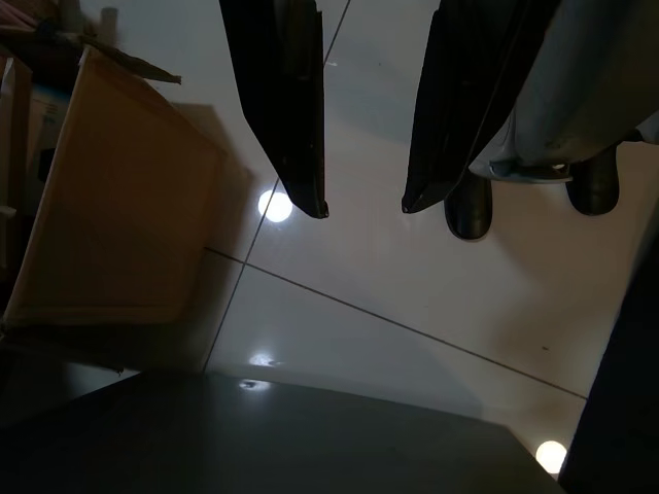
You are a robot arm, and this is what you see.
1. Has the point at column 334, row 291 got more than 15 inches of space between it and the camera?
yes
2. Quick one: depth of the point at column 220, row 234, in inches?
25.5 inches
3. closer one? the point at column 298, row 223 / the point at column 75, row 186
the point at column 75, row 186
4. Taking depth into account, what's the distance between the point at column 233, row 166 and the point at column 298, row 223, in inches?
5.5 inches
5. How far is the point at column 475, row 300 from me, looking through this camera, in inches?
23.8 inches
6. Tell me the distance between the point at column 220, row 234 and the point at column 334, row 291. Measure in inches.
7.9 inches
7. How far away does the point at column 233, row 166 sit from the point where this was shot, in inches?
25.4 inches
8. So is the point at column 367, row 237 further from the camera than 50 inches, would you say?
no
